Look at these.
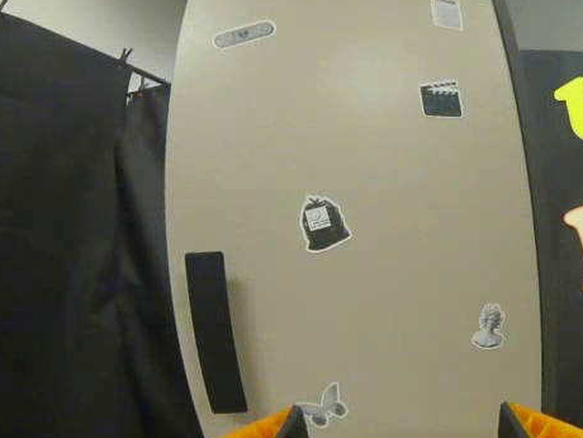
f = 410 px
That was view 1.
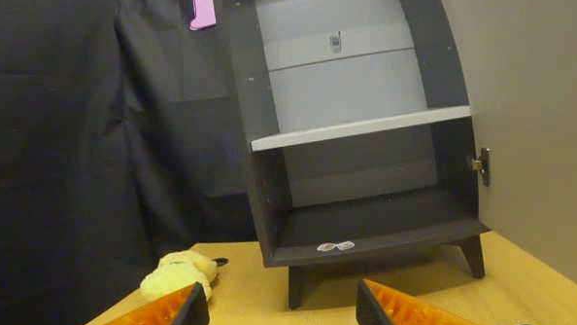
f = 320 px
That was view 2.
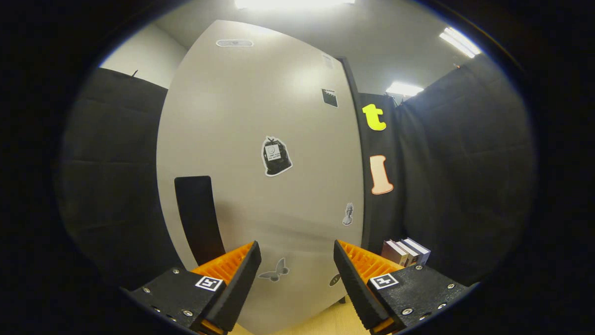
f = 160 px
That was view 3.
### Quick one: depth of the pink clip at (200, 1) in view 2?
1.089 m.

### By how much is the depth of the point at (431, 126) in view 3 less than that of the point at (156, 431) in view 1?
0.198 m.

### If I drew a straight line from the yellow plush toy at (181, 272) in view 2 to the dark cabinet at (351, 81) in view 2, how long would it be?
0.559 m.

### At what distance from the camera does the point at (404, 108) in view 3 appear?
1.095 m.

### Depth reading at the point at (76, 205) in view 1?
1.085 m.

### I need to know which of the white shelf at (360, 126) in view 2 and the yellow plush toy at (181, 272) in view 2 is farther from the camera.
The yellow plush toy.

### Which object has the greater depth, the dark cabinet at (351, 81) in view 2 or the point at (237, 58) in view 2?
The dark cabinet at (351, 81) in view 2.

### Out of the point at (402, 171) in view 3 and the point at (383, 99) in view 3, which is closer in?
The point at (402, 171) in view 3.

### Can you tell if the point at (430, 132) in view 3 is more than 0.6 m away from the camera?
Yes.

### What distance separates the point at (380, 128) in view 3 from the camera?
1.172 m.

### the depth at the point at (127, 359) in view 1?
1.026 m.

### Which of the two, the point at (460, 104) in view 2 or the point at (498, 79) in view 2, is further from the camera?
The point at (460, 104) in view 2.

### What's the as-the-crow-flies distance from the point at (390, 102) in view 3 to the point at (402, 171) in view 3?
0.776 m.

